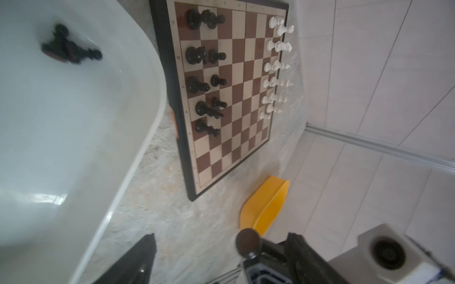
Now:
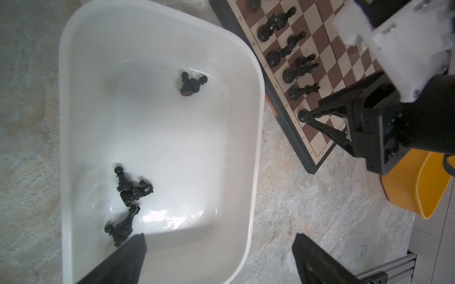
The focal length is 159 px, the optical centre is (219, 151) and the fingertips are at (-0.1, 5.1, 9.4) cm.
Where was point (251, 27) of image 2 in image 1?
[182, 40]
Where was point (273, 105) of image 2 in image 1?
[177, 127]
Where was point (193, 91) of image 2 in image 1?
[68, 59]
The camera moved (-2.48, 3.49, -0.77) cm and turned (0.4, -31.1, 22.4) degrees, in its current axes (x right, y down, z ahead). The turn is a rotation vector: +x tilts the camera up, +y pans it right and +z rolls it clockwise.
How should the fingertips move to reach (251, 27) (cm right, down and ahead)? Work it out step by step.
Match in image 1: (182, 40)
Lens distortion: small
Corrected for the turn = (182, 40) rotated by (-0.4, 31.1, -22.4) degrees = (230, 51)
Shift in y = 51 - 27 = 24 px
Pixels from centre = 51 - 151 = -100 px
Depth = (focal length * move down - pixels from centre * move ahead) / shift = (159 * 3.49 - (-100) * (-0.77)) / 24 = (554.91 - 77) / 24 = 477.91 / 24 = 19.9 cm
Right of the camera: about 4.0 cm
Down from the camera: about -14.6 cm
Offset = (right, down, depth) - fingertips = (4.0, -14.6, 19.9) - (-0.1, 5.1, 9.4) = (4.1, -19.7, 10.5) cm
Between the fingers? no
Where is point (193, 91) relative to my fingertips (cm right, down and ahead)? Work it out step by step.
Match in image 1: (68, 59)
Lens distortion: small
Corrected for the turn = (68, 59) rotated by (-0.4, 31.1, -22.4) degrees = (168, 118)
Shift in y = 118 - 91 = 27 px
Pixels from centre = 118 - 151 = -33 px
Depth = (focal length * move down - pixels from centre * move ahead) / shift = (159 * 3.49 - (-33) * (-0.77)) / 27 = (554.91 - 25.41) / 27 = 529.5 / 27 = 19.6 cm
Right of the camera: about -3.2 cm
Down from the camera: about -6.9 cm
Offset = (right, down, depth) - fingertips = (-3.2, -6.9, 19.6) - (-0.1, 5.1, 9.4) = (-3.1, -12.0, 10.2) cm
Between the fingers? no
